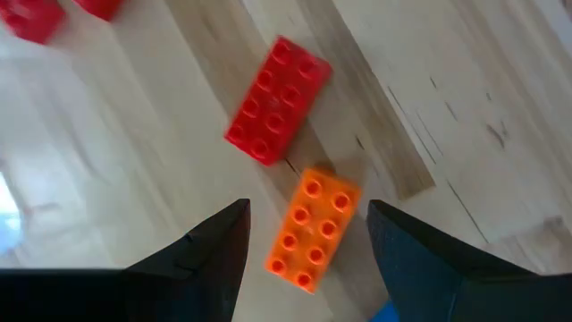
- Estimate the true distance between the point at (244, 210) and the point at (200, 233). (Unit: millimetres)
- Looks like 22 millimetres.
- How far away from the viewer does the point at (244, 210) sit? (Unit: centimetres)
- Depth: 9.5 centimetres.
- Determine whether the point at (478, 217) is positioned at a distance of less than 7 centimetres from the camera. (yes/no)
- No
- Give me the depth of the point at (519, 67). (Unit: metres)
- I'd say 0.147 metres.
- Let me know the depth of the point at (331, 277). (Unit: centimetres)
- About 18.1 centimetres.
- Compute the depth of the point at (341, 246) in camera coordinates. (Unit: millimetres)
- Maybe 177 millimetres.
